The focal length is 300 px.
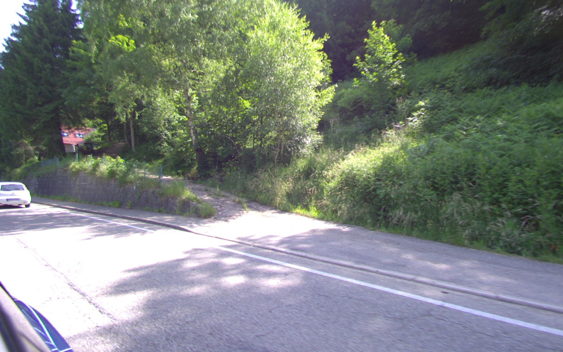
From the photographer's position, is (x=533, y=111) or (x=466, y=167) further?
(x=533, y=111)

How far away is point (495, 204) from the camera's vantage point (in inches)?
261

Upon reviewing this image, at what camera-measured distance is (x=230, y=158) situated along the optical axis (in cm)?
1913

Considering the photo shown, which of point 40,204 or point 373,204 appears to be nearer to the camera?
point 373,204

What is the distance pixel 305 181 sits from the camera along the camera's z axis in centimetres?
1254

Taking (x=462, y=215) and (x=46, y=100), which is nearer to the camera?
(x=462, y=215)

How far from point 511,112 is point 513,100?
1766mm

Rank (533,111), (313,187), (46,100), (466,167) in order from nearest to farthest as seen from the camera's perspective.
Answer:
(466,167), (533,111), (313,187), (46,100)

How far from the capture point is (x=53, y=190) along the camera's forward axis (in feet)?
81.8

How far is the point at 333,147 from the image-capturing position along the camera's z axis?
1562 centimetres

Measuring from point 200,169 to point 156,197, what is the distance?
5097 mm

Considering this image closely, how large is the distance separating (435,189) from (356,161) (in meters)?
3.42

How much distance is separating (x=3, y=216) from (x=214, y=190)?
9.16 meters

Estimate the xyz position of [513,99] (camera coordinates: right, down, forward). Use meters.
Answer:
(9.51, -3.02, 12.34)

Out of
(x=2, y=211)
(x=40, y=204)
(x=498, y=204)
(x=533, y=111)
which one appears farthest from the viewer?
(x=40, y=204)

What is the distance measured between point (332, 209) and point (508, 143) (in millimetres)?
5100

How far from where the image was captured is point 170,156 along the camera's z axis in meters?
21.7

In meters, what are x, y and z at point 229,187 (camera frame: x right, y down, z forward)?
(-2.61, 0.57, 15.20)

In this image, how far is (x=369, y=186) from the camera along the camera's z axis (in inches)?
365

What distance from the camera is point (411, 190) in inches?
326

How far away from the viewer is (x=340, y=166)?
36.2ft

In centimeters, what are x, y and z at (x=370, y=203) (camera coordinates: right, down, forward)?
(278, 83, 944)

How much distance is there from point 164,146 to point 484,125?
22818 mm
